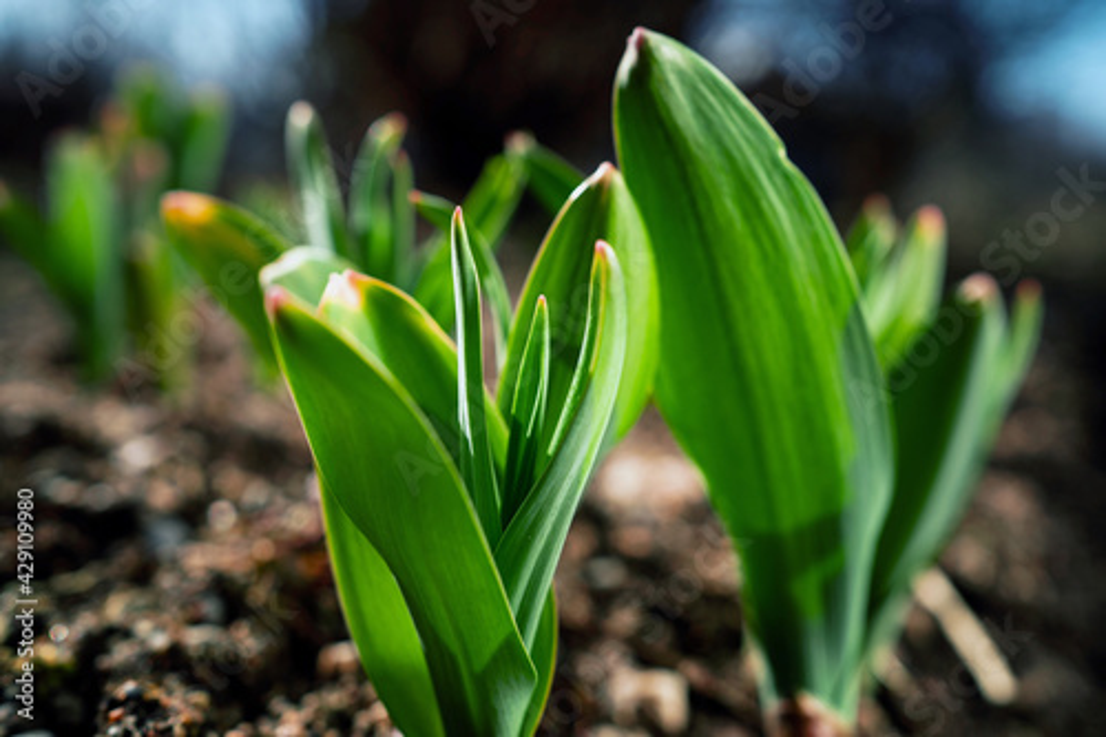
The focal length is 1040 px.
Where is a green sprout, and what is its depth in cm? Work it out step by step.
Pixel: (808, 377)
Edge pixels: (669, 38), (848, 729)
Size in pixels = √((848 - 669)² + (729 - 38)²) = 714 px
Real size ≈ 11.5 cm
Depth = focal length × real size / size in pixels = 1040 × 11.5 / 714 = 16.8 cm
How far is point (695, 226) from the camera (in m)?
0.156
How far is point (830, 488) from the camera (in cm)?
16.9
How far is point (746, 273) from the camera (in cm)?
15.7
